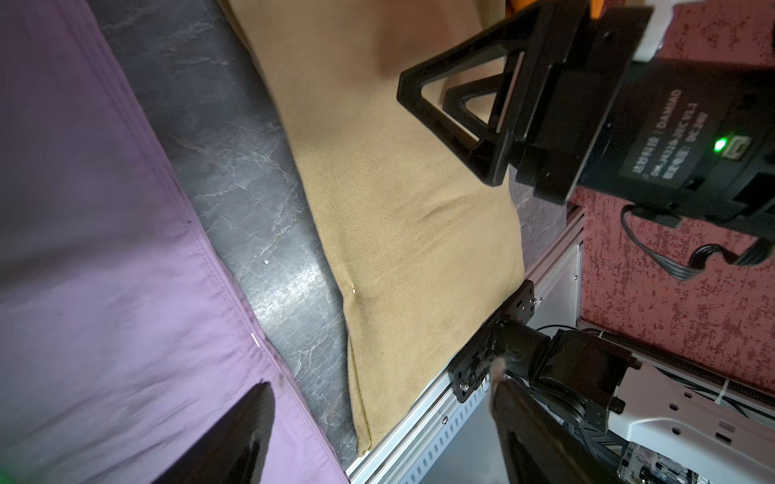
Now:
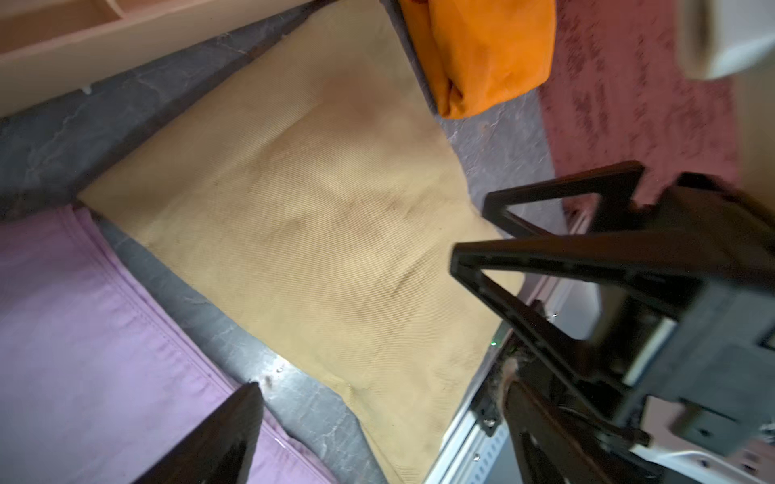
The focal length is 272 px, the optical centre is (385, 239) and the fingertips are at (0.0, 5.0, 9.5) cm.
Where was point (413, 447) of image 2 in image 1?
[389, 390]
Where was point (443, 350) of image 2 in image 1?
[442, 307]
